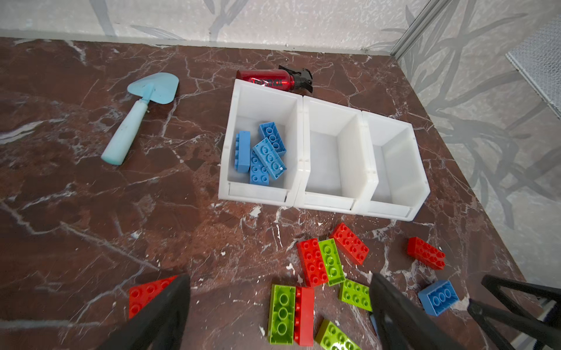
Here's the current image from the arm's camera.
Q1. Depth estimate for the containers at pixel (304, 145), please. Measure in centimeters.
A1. 31.2

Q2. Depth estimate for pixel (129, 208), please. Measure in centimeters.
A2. 28.8

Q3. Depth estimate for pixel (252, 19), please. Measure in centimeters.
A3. 46.6

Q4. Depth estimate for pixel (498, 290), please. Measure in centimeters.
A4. 26.3

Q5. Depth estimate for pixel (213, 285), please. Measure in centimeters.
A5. 28.0

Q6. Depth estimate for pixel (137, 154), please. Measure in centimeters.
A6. 31.9

